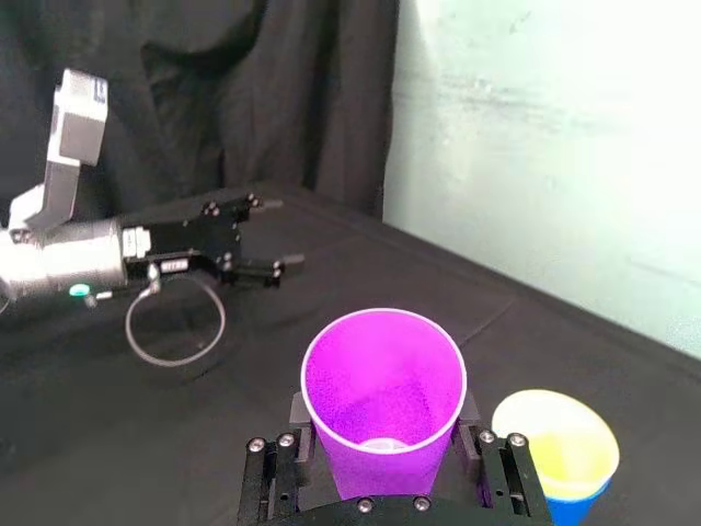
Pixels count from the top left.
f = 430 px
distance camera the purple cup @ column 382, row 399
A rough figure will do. 20 cm
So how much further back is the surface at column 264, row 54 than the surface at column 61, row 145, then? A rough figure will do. 51 cm
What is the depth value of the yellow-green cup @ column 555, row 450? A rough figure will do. 24 cm
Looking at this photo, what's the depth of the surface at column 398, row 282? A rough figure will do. 55 cm
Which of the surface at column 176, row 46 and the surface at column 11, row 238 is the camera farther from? the surface at column 176, row 46
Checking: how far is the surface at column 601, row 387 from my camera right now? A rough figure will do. 39 cm
